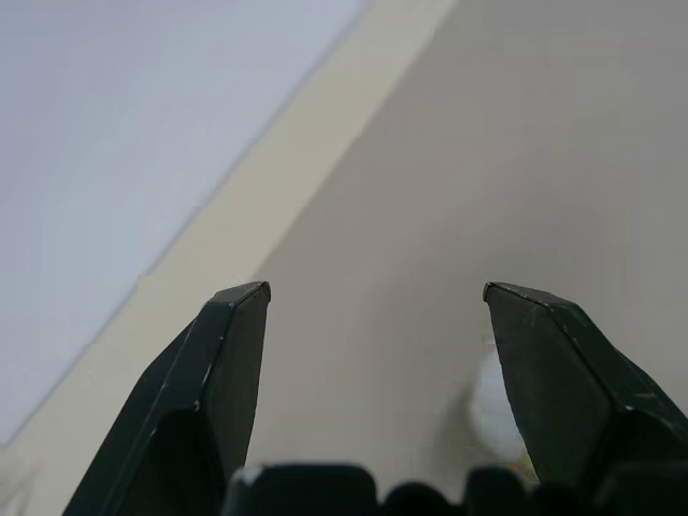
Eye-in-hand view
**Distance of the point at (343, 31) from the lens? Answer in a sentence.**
Measured from the camera, the point at (343, 31) is 0.356 m away.

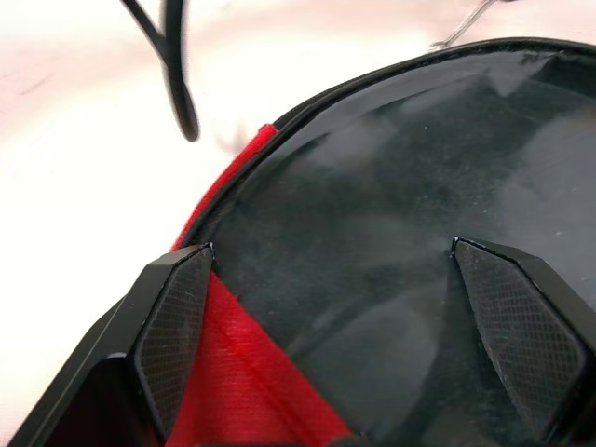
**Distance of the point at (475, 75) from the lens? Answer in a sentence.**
Measured from the camera, the point at (475, 75) is 0.134 m away.

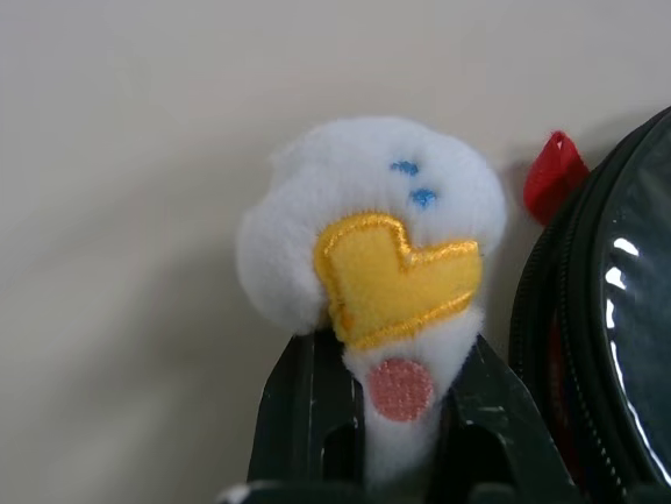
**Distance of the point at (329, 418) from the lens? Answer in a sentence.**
Measured from the camera, the point at (329, 418) is 0.059 m away.

